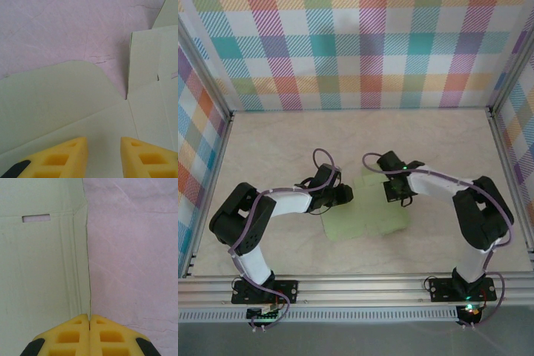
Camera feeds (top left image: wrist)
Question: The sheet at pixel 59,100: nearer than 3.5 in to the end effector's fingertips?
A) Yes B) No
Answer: A

